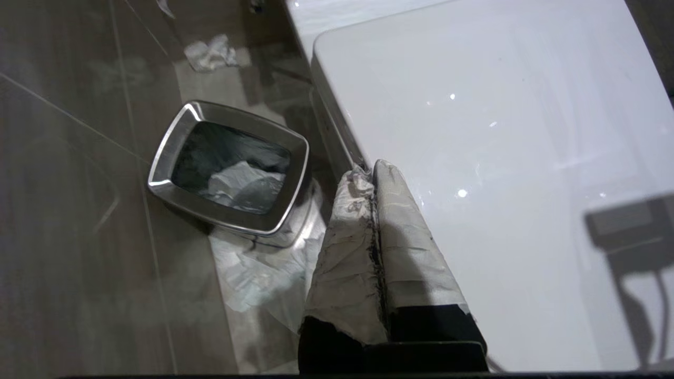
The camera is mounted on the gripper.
- Quick one: depth of the point at (616, 201)? Use mm.
- about 382 mm
- depth of the point at (433, 199)
Use mm.
- about 368 mm
- Can you tell how far the point at (356, 105) is from the camera? Use mm.
- about 374 mm
